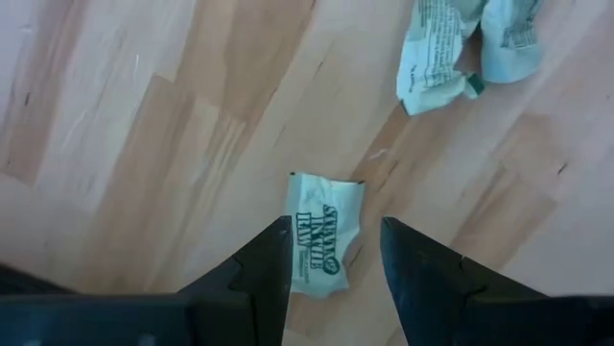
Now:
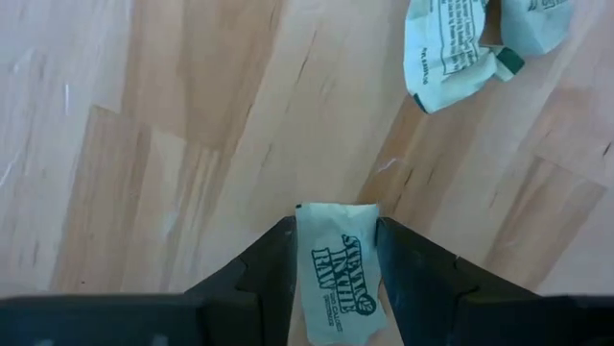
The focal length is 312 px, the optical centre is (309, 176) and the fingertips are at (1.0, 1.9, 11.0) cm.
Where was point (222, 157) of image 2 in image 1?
[247, 127]
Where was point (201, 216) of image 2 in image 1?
[224, 170]
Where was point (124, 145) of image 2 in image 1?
[172, 107]
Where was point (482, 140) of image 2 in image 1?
[457, 146]
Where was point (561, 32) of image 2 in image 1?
[531, 67]
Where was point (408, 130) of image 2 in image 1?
[396, 128]
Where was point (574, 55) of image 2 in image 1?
[540, 87]
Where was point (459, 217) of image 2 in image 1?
[429, 208]
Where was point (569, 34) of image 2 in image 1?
[538, 69]
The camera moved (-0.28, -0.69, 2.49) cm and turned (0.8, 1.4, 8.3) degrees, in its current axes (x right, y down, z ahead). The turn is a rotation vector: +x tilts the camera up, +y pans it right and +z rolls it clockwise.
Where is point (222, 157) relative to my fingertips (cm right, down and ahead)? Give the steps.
Match in image 1: (247, 127)
Lens distortion: small, but the parallax is too slight for a reliable depth
Depth by eye: about 9.7 cm
Right of the camera = (x - centre x) * depth / focal length = (222 - 309) * 9.7 / 312 = -2.7 cm
Down from the camera = (y - centre y) * depth / focal length = (157 - 176) * 9.7 / 312 = -0.6 cm
From the fingertips = (right, down, depth) - fingertips = (-2.7, -0.6, 9.7) - (1.0, 1.9, 11.0) = (-3.7, -2.5, -1.3) cm
Between the fingers? no
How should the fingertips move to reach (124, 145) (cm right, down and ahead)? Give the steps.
Match in image 1: (172, 107)
Lens distortion: small
With the camera's turn undone = (172, 107) rotated by (-0.8, -1.4, -8.3) degrees = (155, 132)
Parallax in x = 155 - 124 = 31 px
Pixels from centre = 155 - 309 = -154 px
Depth = (focal length * move right - pixels from centre * move ahead) / parallax = (312 * (-0.28) - (-154) * 2.49) / 31 = (-87.36 - (-383.46)) / 31 = 296.1 / 31 = 9.6 cm
Right of the camera = (x - centre x) * depth / focal length = (124 - 309) * 9.6 / 312 = -5.7 cm
Down from the camera = (y - centre y) * depth / focal length = (145 - 176) * 9.6 / 312 = -1.0 cm
From the fingertips = (right, down, depth) - fingertips = (-5.7, -1.0, 9.6) - (1.0, 1.9, 11.0) = (-6.7, -2.9, -1.4) cm
Between the fingers? no
